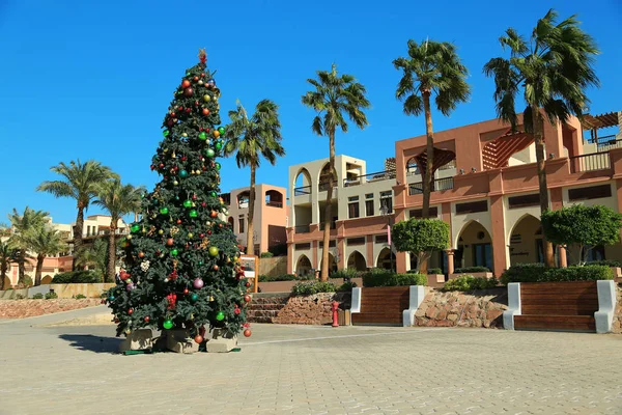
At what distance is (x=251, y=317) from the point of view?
30.5 metres

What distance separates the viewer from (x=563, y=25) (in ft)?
70.7

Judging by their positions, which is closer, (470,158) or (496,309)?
(496,309)

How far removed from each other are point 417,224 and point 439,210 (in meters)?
10.7

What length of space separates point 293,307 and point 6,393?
21779 millimetres

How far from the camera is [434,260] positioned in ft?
119

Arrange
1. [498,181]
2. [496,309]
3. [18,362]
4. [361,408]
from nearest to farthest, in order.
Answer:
[361,408] → [18,362] → [496,309] → [498,181]

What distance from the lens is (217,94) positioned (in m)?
13.3

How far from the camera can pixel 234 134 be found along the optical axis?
1405 inches

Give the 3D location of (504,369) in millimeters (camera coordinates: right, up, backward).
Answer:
(3189, -2676, -8977)

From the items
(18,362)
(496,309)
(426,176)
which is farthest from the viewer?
(426,176)

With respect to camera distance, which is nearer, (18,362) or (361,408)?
(361,408)

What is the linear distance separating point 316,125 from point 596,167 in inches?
609

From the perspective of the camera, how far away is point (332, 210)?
1817 inches

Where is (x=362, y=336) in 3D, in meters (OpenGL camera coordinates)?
(1.64, -4.14, -17.44)

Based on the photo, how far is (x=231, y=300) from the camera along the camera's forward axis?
12336mm

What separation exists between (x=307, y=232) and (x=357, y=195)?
528 cm

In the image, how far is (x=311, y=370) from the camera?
9.27 meters

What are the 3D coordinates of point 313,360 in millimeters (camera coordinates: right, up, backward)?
(52, -3069, -10922)

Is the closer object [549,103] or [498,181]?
[549,103]

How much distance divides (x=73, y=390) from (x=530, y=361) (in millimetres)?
7755

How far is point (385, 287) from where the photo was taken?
23.7 metres

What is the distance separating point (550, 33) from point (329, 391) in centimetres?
1951
